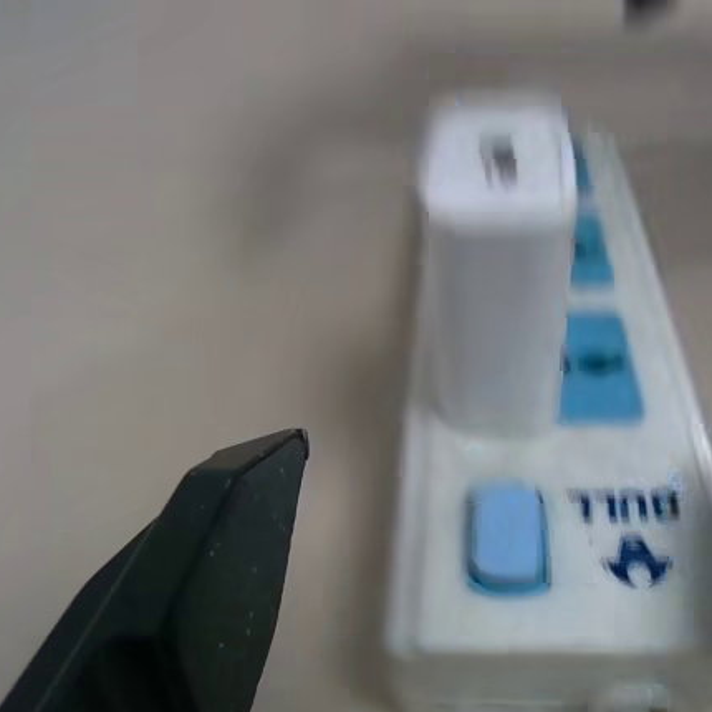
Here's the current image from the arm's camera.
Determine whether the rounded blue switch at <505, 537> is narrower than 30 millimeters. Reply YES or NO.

YES

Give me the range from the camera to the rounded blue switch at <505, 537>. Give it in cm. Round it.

roughly 11 centimeters

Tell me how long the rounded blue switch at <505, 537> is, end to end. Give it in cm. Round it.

roughly 2 centimeters

